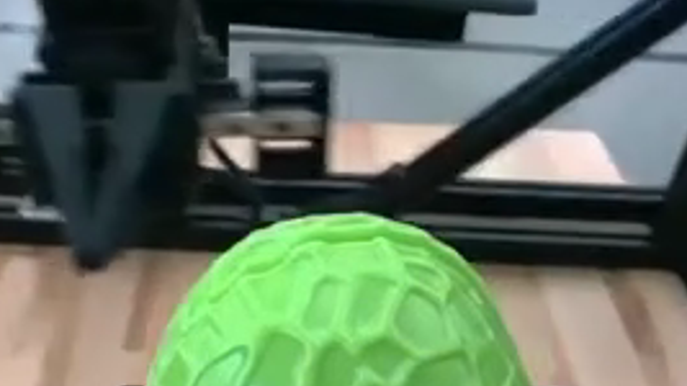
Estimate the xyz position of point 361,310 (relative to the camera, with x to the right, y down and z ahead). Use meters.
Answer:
(0.002, 0.011, 0.080)

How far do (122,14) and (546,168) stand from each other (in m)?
0.476

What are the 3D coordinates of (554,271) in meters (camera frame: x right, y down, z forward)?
(0.147, 0.057, 0.602)

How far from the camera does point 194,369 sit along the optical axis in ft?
0.269

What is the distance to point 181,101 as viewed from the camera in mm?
336

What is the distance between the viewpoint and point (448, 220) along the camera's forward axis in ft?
2.014

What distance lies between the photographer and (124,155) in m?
0.312

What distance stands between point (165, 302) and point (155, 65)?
22.4 centimetres

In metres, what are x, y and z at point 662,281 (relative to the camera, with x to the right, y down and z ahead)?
(0.223, 0.064, 0.608)

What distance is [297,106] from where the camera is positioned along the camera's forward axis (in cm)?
37.2

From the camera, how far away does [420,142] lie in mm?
732

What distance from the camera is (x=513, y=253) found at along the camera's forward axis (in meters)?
0.600

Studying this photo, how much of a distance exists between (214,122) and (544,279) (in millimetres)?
315

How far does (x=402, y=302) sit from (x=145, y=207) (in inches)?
9.94

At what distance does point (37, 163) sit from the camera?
0.317m

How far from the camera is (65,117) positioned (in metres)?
0.316

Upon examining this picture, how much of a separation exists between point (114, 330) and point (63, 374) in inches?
1.77

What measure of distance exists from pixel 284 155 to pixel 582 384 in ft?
0.803
